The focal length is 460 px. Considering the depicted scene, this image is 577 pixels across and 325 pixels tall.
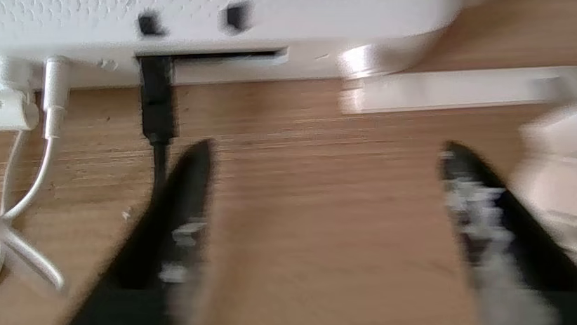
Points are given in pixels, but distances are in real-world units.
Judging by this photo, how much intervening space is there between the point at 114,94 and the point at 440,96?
0.422ft

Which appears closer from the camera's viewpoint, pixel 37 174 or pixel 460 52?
pixel 37 174

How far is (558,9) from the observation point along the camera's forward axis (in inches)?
8.51

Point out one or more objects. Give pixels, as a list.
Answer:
- ethernet cable (156, 99)
- thin white cord (50, 118)

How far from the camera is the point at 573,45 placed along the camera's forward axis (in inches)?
8.32

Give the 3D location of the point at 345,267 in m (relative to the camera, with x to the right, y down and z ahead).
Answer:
(0.022, 0.041, 0.178)

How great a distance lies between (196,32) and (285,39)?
0.031 metres

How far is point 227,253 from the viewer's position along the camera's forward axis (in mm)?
175

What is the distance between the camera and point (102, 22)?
0.155 m

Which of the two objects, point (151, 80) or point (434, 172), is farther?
point (434, 172)

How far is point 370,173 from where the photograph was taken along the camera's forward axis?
0.613 feet

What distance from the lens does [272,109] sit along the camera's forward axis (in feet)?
0.624

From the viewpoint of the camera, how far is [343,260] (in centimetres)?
17.9

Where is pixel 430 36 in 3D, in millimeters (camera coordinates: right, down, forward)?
(53, -47, 171)

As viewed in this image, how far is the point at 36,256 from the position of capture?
0.545ft

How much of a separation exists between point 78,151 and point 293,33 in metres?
0.095

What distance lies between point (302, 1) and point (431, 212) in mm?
97
